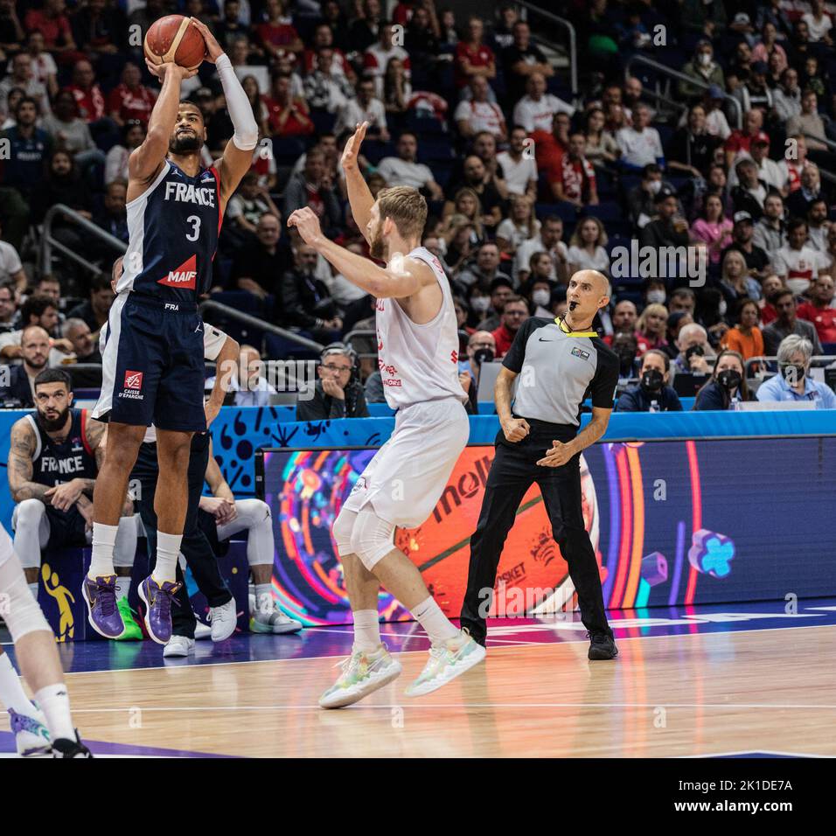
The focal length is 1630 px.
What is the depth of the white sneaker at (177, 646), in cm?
950.8
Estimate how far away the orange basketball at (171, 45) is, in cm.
775.0
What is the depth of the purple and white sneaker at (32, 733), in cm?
565.6
